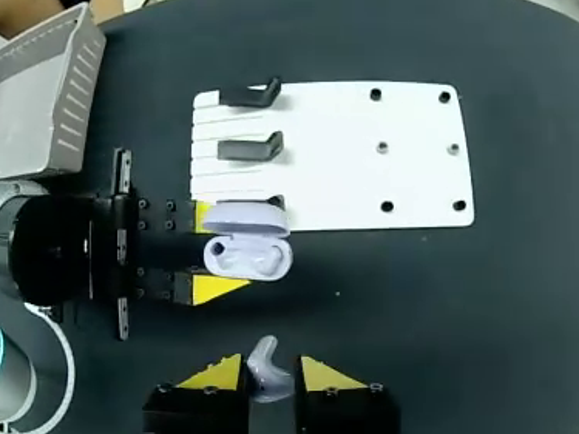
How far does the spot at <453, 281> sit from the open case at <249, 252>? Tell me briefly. About 24.1 centimeters, straight-line.
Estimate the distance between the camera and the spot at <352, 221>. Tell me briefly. Around 31.9 centimeters.
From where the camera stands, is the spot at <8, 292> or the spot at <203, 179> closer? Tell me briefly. The spot at <8, 292> is closer.
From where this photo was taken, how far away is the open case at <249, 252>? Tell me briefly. About 18.0 centimeters from the camera.
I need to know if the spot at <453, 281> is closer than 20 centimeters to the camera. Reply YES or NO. NO
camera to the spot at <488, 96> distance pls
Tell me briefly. 32.3 centimeters.
